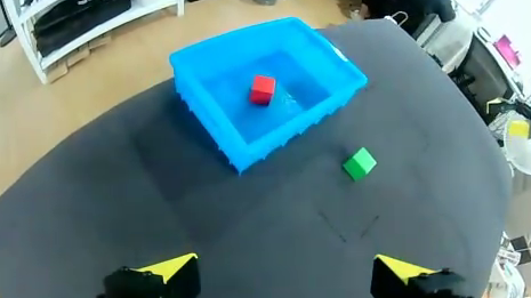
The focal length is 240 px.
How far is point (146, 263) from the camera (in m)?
0.218
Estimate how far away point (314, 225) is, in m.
0.289
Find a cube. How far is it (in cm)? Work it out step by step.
Pixel: (263, 89)
Opposite edges: (258, 105), (266, 75)
Apparent span = sqrt((266 - 258)^2 + (105 - 75)^2) = 31 px
True span ≈ 4.3 cm
Distance from the camera = focal length * true span / apparent span = 240 * 4.3 / 31 = 33.3 cm
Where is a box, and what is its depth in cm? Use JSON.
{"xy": [208, 97], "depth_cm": 23.6}
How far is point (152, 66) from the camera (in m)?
1.132
